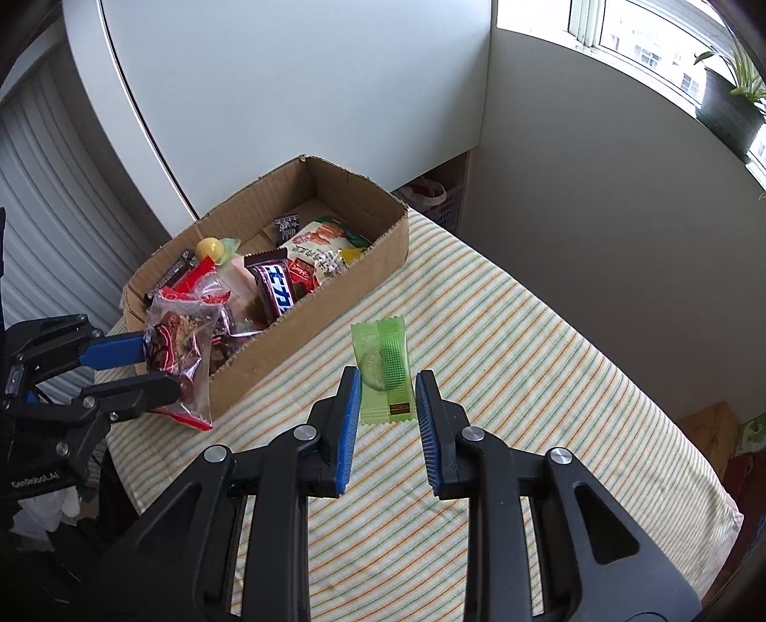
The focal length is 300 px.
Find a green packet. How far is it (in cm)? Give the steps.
Location: (378, 342)
Edges: (378, 321), (388, 422)
Size in pixels = sqrt((388 - 378)**2 + (422 - 321)**2) = 101 px
Actual size ~ 4.5 cm
Distance = focal length * actual size / size in pixels = 300 * 4.5 / 101 = 13.4 cm
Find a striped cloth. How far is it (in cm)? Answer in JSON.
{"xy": [387, 547], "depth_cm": 15.4}
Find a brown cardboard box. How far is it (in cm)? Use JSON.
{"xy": [307, 186], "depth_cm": 32.3}
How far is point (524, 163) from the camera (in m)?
0.561
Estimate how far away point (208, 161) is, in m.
0.271
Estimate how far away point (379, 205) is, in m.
0.260
